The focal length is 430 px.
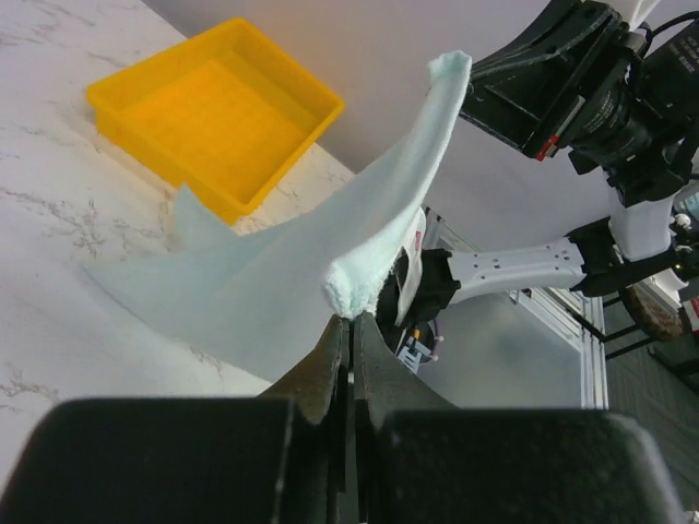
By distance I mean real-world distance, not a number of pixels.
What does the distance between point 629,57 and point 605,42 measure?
19 mm

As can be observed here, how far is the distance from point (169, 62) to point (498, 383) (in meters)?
0.743

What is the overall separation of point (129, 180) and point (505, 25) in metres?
0.594

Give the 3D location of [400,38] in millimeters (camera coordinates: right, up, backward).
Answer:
(75, 376, -711)

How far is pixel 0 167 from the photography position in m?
0.478

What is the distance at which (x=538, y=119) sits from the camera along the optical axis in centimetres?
29.8

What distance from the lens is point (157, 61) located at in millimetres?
608

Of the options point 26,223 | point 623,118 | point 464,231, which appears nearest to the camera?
point 623,118

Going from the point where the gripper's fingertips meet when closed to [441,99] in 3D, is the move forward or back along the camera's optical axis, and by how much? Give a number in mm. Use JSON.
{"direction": "forward", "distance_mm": 87}

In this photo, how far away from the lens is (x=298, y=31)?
2.476ft

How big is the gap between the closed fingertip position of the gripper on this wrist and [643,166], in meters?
0.351

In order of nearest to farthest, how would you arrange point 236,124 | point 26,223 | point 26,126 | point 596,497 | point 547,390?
point 596,497 → point 26,223 → point 26,126 → point 236,124 → point 547,390

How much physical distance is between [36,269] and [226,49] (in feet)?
1.722

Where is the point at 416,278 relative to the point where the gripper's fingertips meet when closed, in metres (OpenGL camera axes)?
(0.082, -0.002, -0.417)

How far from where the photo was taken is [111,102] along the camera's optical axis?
0.560 meters

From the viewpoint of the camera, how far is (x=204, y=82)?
71.6cm

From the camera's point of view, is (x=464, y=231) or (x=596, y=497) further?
(x=464, y=231)

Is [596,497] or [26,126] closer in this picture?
[596,497]

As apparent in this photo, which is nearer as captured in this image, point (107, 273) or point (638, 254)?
point (107, 273)

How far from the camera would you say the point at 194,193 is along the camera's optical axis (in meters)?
0.576

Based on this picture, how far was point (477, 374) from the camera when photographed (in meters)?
0.727

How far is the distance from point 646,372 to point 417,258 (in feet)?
8.875

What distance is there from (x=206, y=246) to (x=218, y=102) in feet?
0.951

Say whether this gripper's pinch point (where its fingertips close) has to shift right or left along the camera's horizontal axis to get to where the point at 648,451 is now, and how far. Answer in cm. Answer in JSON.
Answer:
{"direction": "right", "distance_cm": 2.3}

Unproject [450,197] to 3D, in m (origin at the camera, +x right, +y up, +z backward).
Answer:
(0.193, 0.135, -0.869)

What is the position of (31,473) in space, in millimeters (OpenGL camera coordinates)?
(-23, -15, -30)

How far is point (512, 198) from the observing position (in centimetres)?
82.7
